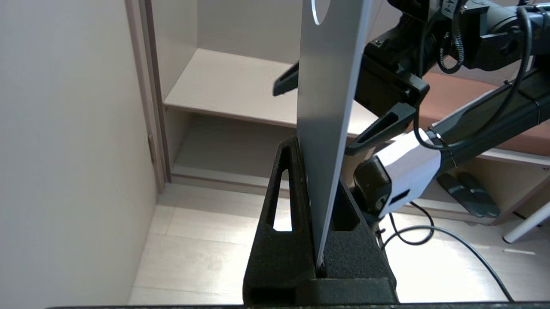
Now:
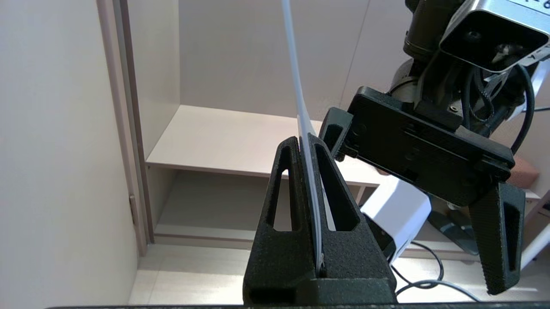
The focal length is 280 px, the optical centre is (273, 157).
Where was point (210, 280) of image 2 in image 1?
[222, 219]
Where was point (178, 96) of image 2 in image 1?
[195, 37]
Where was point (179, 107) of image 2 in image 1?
[197, 51]
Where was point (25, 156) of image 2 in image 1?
[53, 83]
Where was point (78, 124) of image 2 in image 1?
[99, 58]
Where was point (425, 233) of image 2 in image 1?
[432, 193]
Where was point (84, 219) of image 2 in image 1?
[107, 151]
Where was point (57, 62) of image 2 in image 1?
out of view
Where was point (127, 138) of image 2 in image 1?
[145, 78]
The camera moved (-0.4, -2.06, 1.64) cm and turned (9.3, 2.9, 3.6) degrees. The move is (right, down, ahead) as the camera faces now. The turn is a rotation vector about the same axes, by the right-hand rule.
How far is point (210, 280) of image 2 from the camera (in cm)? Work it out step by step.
Same point in image 1: (222, 219)
Lens distortion: small
With the camera's turn undone = (222, 219) rotated by (-9.3, -2.9, -3.6) degrees = (210, 274)
Disparity in y = 274 − 280 = -6 px, too small to triangulate
Depth by eye ≈ 100.6 cm
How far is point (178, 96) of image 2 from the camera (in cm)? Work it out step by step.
Same point in image 1: (195, 37)
Lens distortion: small
With the camera's turn undone = (195, 37) rotated by (-9.3, -2.9, -3.6) degrees = (178, 92)
Disparity in y = 92 − 96 = -4 px, too small to triangulate
Depth by eye ≈ 122.2 cm
